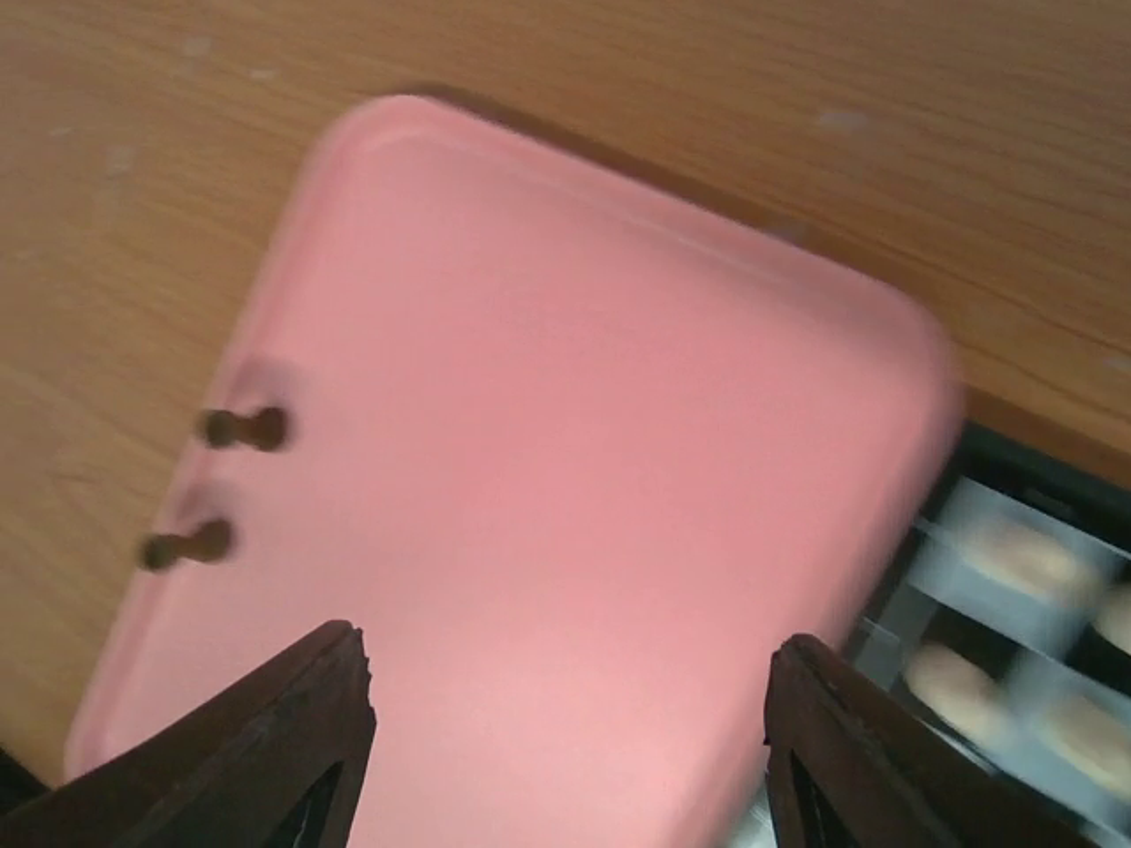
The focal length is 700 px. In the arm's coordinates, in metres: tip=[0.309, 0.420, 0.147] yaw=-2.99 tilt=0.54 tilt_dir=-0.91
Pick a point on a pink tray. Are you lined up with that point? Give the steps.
Pink tray: pixel (619, 442)
Spot straight below the gripper: (689, 541)
Offset right in the picture ≈ -0.023 m
Offset up in the picture ≈ 0.030 m
Picture right, in the arm's axes = (cos(yaw), sin(yaw)) = (cos(-2.99), sin(-2.99)) = (-0.989, -0.151)
Picture up, in the arm's axes = (-sin(yaw), cos(yaw)) = (0.151, -0.989)
Move = offset right * picture right + offset up * picture up = -0.023 * (-0.989, -0.151) + 0.030 * (0.151, -0.989) = (0.027, -0.026) m
Goal = tip + move = (0.309, 0.420) + (0.027, -0.026) = (0.336, 0.394) m
Distance to move = sqrt(0.027^2 + (-0.026)^2) = 0.037 m
Lined up (within 0.02 m)? 0.037 >= 0.02, so no
